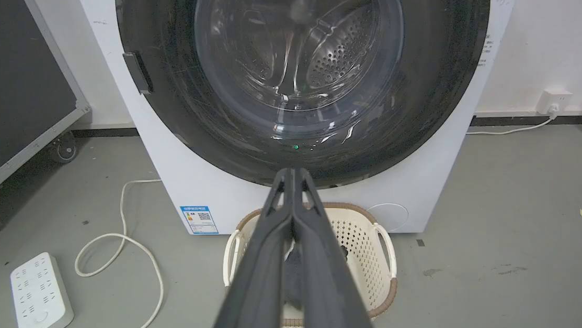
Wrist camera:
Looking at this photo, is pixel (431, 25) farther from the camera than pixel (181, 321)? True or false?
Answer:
False
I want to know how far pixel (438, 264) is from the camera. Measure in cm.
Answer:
Approx. 59.8cm
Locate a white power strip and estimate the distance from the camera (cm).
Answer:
(41, 296), 58.3cm
